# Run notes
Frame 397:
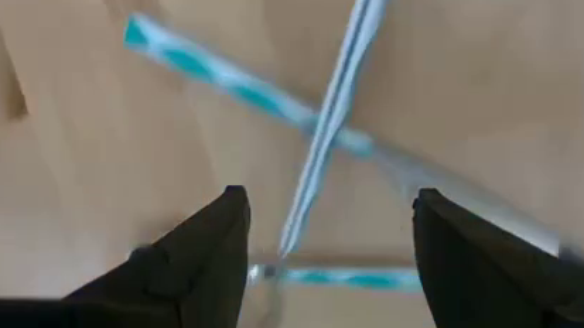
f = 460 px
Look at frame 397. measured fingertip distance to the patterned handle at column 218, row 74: 108 millimetres
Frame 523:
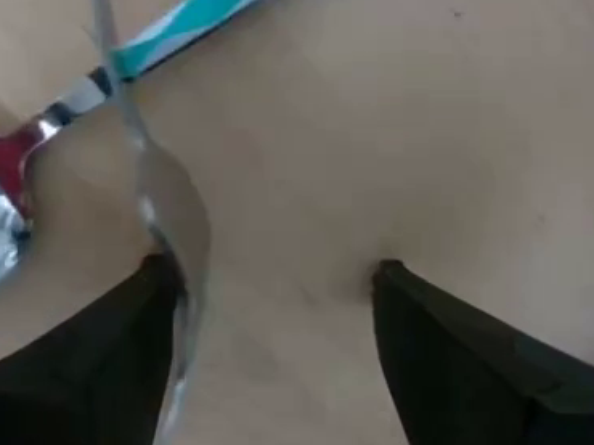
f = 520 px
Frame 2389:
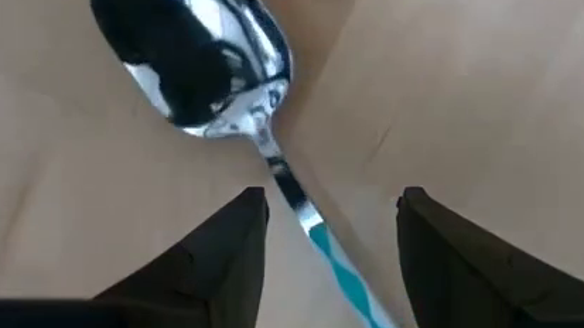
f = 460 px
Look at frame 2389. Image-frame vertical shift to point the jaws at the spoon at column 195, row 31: Up
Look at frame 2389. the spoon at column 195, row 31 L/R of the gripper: Left
